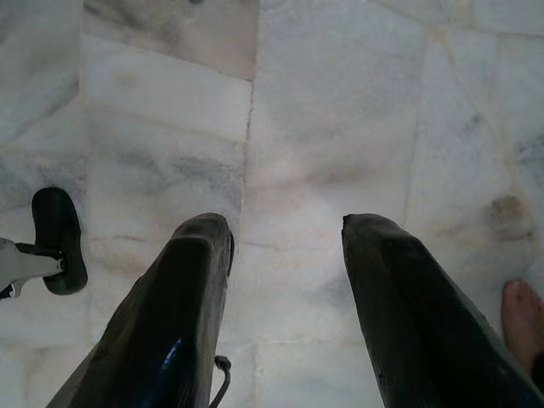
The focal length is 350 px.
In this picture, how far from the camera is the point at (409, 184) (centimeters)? I'd say 67.5cm.
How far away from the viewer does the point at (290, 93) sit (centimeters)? It's about 64.7cm away.
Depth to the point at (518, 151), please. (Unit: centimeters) The camera is 68.6cm from the point at (518, 151).
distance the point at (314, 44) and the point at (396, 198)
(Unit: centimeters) Best guess: 33.3cm.
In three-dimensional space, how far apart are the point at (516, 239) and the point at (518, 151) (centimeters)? Straight line: 17.7cm.
